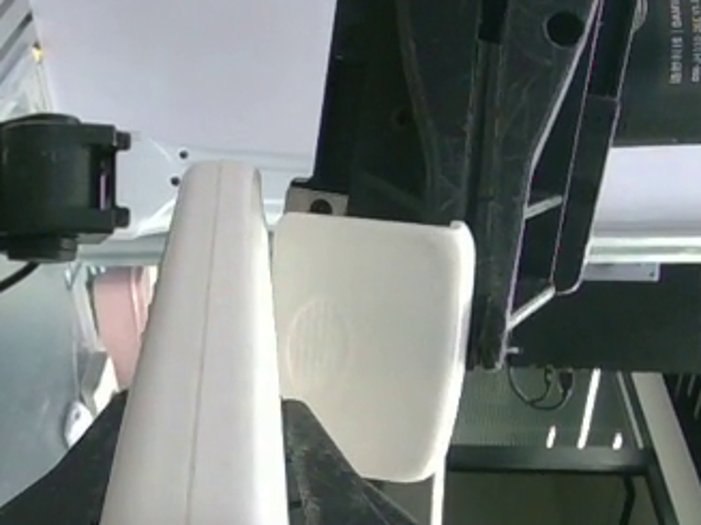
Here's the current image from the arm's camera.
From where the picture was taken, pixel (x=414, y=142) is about 9.1 inches away.
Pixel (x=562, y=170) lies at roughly 9.2 inches from the camera.
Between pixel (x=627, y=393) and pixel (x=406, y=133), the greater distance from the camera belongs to pixel (x=627, y=393).
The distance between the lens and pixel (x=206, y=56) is 33.3 inches.
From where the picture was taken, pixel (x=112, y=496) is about 3.1 inches away.
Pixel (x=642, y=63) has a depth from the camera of 11.9 inches.
